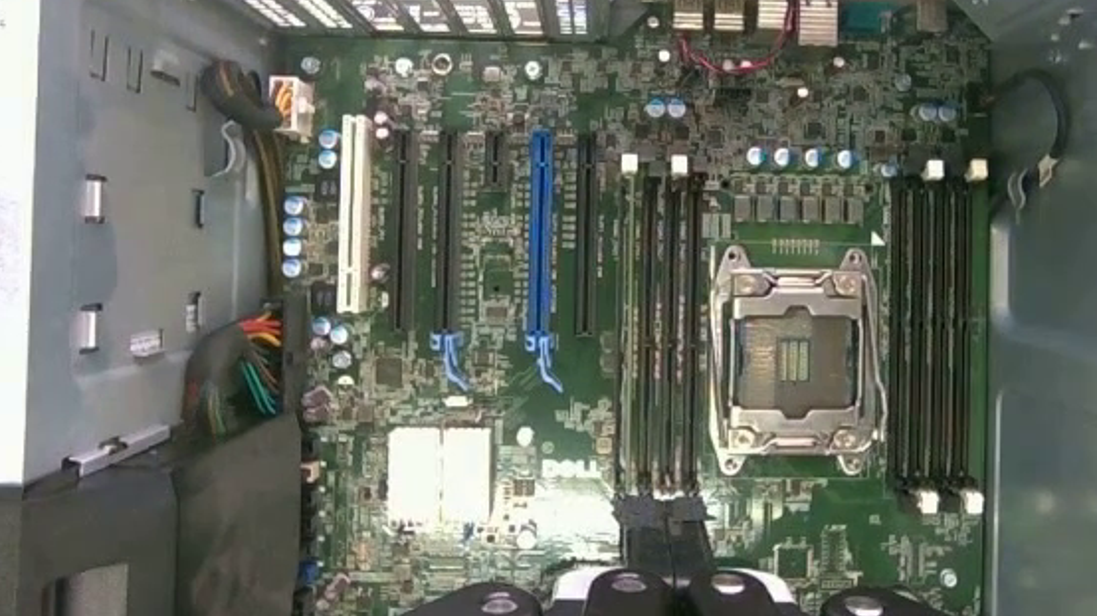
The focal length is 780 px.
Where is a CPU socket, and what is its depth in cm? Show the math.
Position in the image: (797, 387)
Edge pixels: (797, 270), (797, 454)
Size in the image = 454 - 270 = 184 px
Actual size ≈ 8.3 cm
Depth = focal length · actual size / size in the image = 780 · 8.3 / 184 = 35.2 cm
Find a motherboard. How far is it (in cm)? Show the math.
Position in the image: (604, 274)
Edge pixels: (313, 338), (986, 309)
Size in the image = √((986 - 313)² + (338 - 309)²) = 674 px
Actual size ≈ 30.7 cm
Depth = focal length · actual size / size in the image = 780 · 30.7 / 674 = 35.5 cm
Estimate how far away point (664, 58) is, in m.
0.35
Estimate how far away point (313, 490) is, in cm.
34.7
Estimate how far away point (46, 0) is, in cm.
21.0
